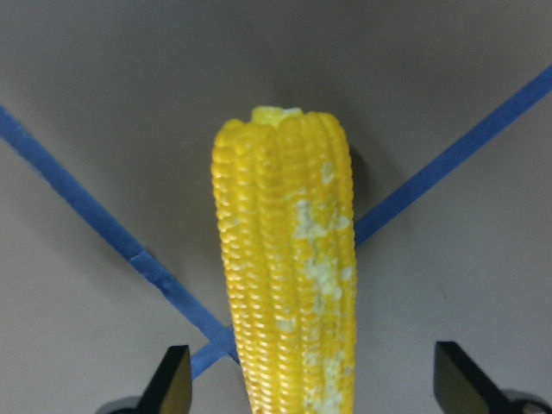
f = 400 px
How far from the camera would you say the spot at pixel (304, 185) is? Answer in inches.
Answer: Somewhere near 5.1 inches.
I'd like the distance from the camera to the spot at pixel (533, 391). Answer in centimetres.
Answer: About 21.6 centimetres from the camera.
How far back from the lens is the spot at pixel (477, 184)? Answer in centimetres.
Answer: Depth: 18.5 centimetres.
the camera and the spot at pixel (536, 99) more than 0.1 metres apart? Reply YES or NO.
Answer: YES
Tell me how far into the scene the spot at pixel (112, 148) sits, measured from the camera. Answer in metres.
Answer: The spot at pixel (112, 148) sits about 0.168 metres away.
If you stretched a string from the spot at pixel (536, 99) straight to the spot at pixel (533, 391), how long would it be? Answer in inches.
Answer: Roughly 6.1 inches.
